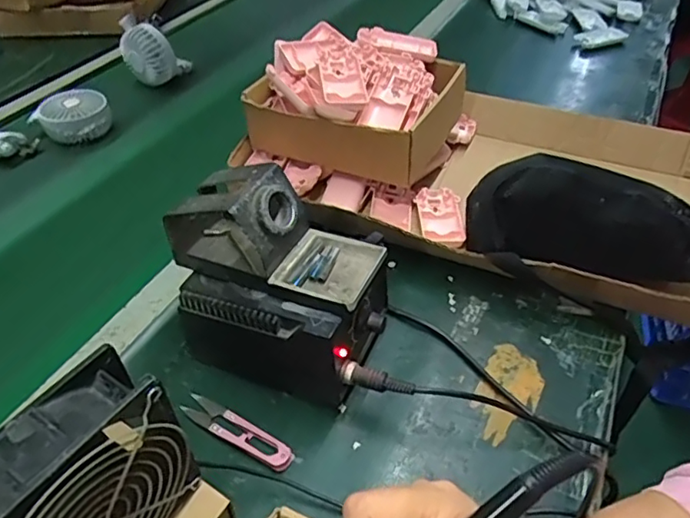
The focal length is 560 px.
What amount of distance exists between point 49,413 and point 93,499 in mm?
48

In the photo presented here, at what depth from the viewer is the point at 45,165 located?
760 mm

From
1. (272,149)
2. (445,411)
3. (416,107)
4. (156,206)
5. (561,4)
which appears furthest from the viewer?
(561,4)

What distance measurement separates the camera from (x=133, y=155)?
816 mm

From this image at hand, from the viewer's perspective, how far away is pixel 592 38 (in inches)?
41.38

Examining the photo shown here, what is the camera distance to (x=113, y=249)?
32.70 inches

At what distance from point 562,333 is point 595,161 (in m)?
0.313

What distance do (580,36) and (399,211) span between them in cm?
67.7

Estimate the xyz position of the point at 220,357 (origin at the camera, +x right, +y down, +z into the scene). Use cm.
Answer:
(-10.7, 8.4, 48.2)

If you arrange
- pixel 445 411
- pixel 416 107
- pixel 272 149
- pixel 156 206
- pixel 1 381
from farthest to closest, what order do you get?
pixel 156 206
pixel 1 381
pixel 272 149
pixel 416 107
pixel 445 411

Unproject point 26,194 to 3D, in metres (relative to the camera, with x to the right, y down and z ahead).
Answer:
(-0.425, -0.086, 0.753)

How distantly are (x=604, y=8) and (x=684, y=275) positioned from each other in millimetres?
846

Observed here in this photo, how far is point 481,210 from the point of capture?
1.836 feet

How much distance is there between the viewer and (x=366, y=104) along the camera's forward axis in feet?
2.016

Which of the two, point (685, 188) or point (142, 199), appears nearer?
point (685, 188)

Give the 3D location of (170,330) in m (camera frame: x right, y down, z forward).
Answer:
(-0.158, 0.064, 0.511)

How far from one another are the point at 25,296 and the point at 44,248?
7.0 centimetres

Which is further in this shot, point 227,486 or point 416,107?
point 416,107

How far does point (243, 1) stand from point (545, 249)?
1.234 m

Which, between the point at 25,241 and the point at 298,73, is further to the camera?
the point at 25,241

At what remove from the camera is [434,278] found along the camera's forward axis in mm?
580

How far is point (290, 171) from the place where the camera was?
68.0cm

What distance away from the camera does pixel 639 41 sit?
1050mm
